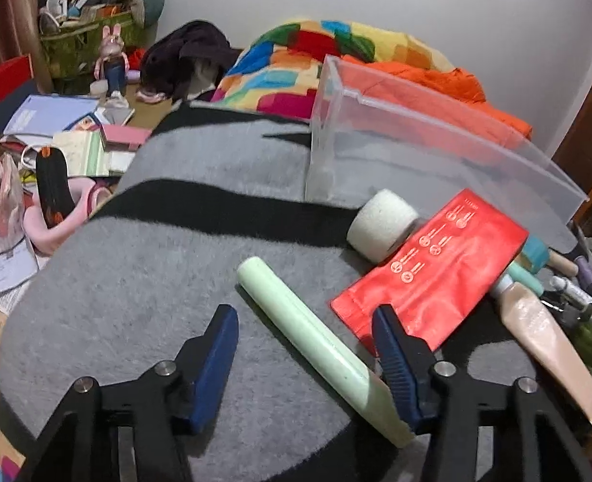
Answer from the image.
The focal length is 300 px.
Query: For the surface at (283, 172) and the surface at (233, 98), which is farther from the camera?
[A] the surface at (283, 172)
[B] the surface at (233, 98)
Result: B
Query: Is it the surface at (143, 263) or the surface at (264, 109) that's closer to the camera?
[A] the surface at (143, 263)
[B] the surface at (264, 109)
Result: A
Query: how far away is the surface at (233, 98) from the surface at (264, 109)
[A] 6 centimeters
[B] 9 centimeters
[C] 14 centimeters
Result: C
